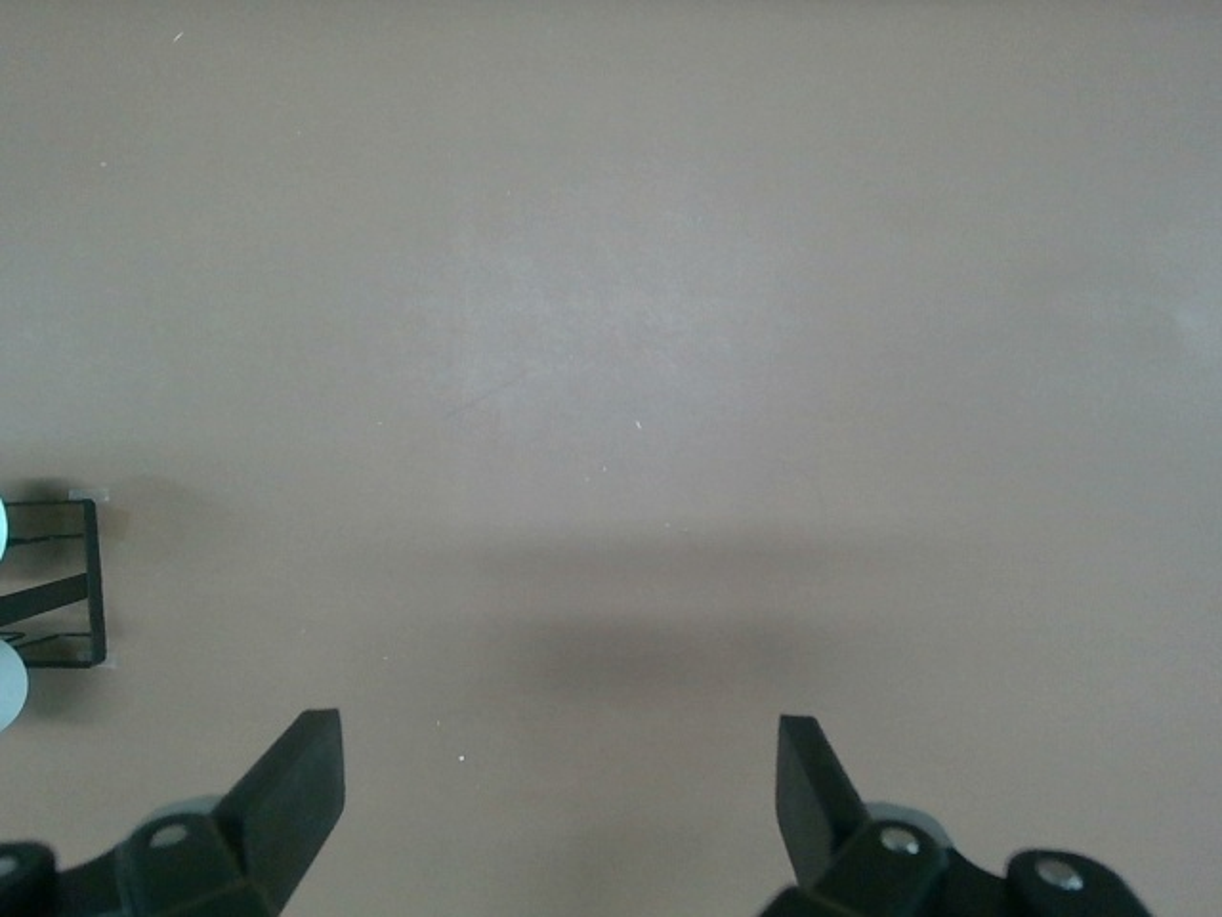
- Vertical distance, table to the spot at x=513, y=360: 0.0 centimeters.
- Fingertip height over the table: 40.6 centimeters.
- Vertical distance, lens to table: 56.5 centimeters.
